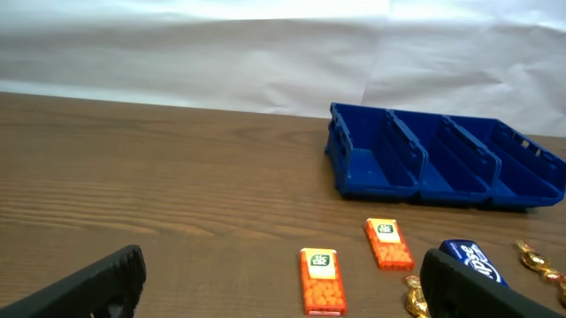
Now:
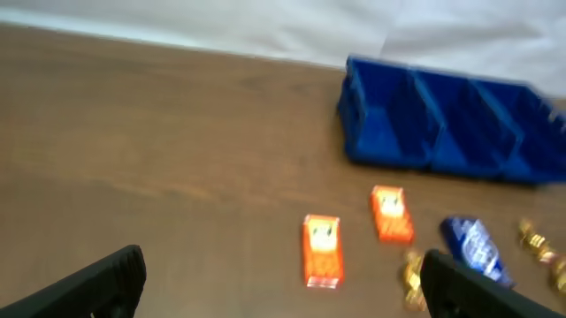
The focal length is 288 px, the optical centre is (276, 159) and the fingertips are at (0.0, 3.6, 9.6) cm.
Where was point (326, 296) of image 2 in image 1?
out of view
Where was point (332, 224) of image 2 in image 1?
[329, 252]
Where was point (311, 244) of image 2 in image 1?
[309, 272]
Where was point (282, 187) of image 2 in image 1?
[277, 222]
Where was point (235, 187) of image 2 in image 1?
[230, 224]
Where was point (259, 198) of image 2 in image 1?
[254, 233]
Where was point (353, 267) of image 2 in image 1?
[355, 295]
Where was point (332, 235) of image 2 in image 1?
[331, 262]
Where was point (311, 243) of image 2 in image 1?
[310, 271]
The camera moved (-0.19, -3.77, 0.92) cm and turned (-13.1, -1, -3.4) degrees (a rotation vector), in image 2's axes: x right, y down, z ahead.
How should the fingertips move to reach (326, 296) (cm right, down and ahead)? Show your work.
In image 1: out of view, so can't triangulate
Estimated depth ≈ 26.2 cm
Right of the camera = (x - centre x) * depth / focal length = (326 - 276) * 26.2 / 288 = 4.5 cm
Down from the camera = (y - centre y) * depth / focal length = (296 - 159) * 26.2 / 288 = 12.5 cm
From the fingertips = (right, down, depth) - fingertips = (4.5, 12.5, 26.2) - (0.0, 3.6, 9.6) = (4.5, 8.9, 16.6) cm
Between the fingers? no
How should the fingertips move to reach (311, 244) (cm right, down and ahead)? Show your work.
In image 1: (309, 272)
Lens distortion: small
Corrected for the turn = (309, 272) rotated by (13.1, 1, 3.4) degrees = (307, 203)
Parallax in y = 203 - 244 = -41 px
Pixels from centre = 203 - 159 = 44 px
Depth = (focal length * move down - pixels from centre * move ahead) / parallax = (288 * (-3.77) - 44 * 0.92) / (-41) = (-1085.76 - 40.48) / (-41) = -1126.24 / (-41) = 27.5 cm
Right of the camera = (x - centre x) * depth / focal length = (311 - 276) * 27.5 / 288 = 3.3 cm
Down from the camera = (y - centre y) * depth / focal length = (244 - 159) * 27.5 / 288 = 8.1 cm
From the fingertips = (right, down, depth) - fingertips = (3.3, 8.1, 27.5) - (0.0, 3.6, 9.6) = (3.3, 4.5, 17.9) cm
Between the fingers? no
